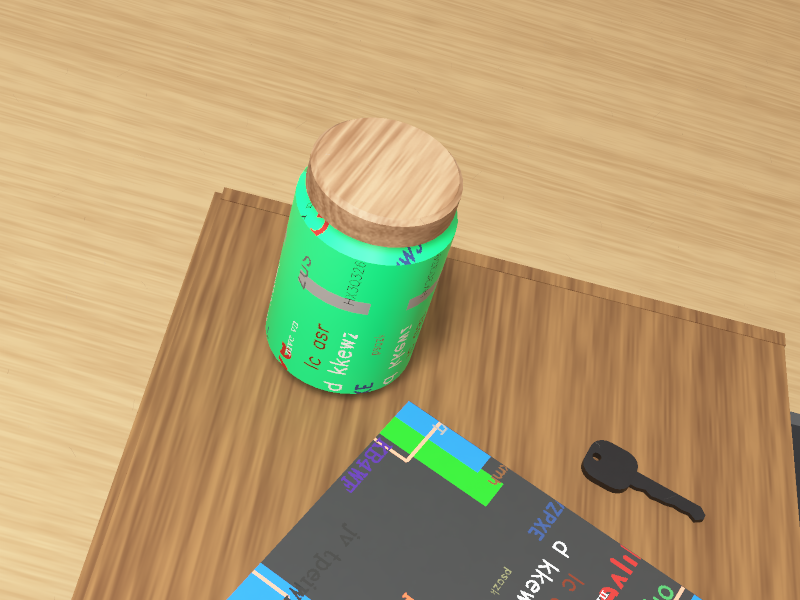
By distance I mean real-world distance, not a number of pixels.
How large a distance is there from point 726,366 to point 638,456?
78 millimetres

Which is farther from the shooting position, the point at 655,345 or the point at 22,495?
the point at 22,495

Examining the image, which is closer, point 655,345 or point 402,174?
point 402,174

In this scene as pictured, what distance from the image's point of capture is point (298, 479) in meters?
0.522

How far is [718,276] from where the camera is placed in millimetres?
1129

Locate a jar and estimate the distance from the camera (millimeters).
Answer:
(362, 254), 490 millimeters

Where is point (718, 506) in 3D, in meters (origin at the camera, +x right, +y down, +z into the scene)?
(0.134, 0.087, 0.560)

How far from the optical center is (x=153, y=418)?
0.526m

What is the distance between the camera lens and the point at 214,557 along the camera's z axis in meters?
0.491

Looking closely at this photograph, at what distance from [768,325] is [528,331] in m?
0.558

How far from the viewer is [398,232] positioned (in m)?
0.482

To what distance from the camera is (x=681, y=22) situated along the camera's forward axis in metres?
1.378

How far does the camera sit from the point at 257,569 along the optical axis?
1.551 ft

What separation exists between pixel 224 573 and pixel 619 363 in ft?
0.697

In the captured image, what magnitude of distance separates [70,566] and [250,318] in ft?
1.065

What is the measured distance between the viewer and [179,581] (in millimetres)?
482

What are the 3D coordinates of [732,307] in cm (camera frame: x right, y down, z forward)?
(27.7, 0.6, 110.7)
